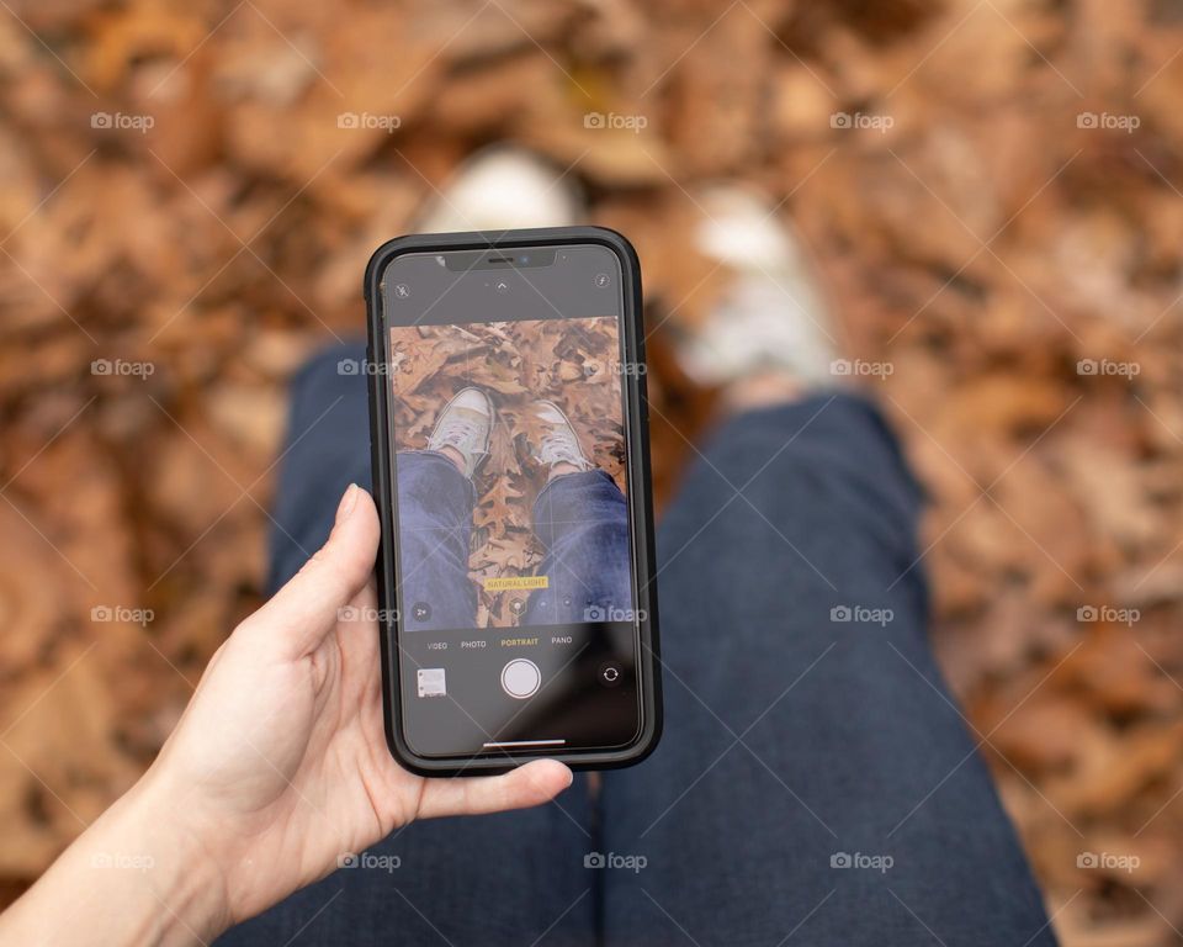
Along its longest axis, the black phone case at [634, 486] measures 14.9 centimetres.
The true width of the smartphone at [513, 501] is 7.7 centimetres.
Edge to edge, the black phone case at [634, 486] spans 7.7 centimetres.
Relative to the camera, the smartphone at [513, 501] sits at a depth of 38.3 centimetres.
